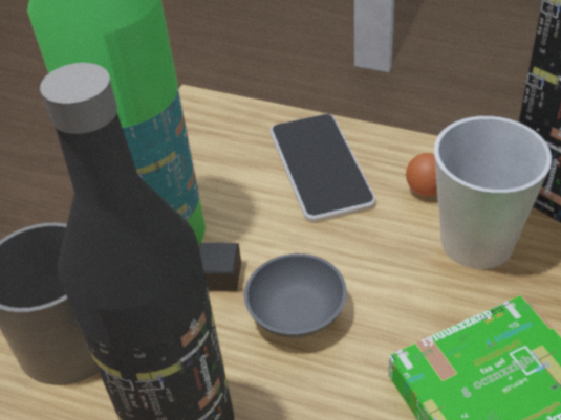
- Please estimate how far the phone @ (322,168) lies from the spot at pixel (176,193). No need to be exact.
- 166 millimeters
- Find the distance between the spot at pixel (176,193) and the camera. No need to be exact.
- 625 millimeters
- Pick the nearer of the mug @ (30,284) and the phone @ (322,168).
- The mug
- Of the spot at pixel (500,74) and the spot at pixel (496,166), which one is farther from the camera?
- The spot at pixel (500,74)
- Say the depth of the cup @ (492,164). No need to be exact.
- 647 millimeters
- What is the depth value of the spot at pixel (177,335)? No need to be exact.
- 435 millimeters
